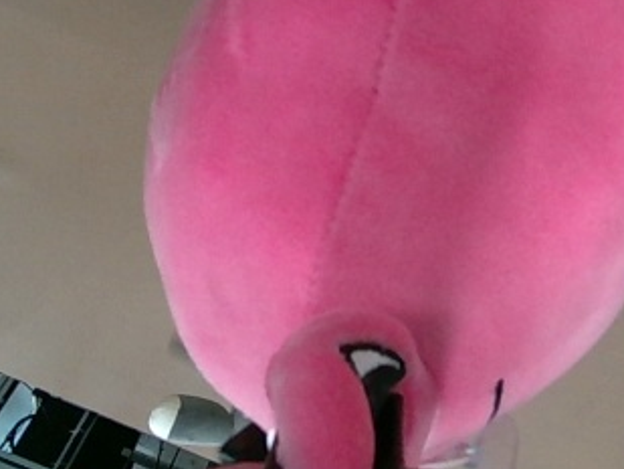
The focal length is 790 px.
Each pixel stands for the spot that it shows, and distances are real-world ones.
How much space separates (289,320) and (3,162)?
726 mm

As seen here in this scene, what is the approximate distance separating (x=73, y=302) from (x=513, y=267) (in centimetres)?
91.4

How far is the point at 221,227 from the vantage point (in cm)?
15.6

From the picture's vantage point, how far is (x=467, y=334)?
0.142 metres

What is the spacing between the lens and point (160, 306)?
0.928 m

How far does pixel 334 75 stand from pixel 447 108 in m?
0.023

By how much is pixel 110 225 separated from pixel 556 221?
28.53 inches

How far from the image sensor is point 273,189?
0.149 m

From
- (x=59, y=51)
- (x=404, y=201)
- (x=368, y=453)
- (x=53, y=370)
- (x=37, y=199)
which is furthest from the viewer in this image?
(x=53, y=370)

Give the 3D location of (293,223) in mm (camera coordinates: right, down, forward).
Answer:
(-3, -2, 146)

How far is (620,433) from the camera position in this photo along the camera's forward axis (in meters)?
0.803

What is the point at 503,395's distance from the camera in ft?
0.500

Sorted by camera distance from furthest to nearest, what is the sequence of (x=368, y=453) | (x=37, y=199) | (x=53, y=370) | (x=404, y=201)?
(x=53, y=370)
(x=37, y=199)
(x=404, y=201)
(x=368, y=453)

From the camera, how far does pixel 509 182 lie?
14.2 cm

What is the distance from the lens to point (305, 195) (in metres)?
0.146

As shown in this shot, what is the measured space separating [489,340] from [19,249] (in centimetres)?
87.3

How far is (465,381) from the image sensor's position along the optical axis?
0.471 ft

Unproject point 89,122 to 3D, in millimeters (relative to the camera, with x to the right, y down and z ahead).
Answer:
(-192, -99, 699)

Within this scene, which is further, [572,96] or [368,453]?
[572,96]

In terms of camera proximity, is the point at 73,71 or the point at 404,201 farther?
the point at 73,71

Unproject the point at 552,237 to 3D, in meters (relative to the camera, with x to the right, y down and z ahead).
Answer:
(0.046, 0.001, 0.145)

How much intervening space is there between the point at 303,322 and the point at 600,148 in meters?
0.066

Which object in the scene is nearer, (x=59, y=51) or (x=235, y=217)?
(x=235, y=217)
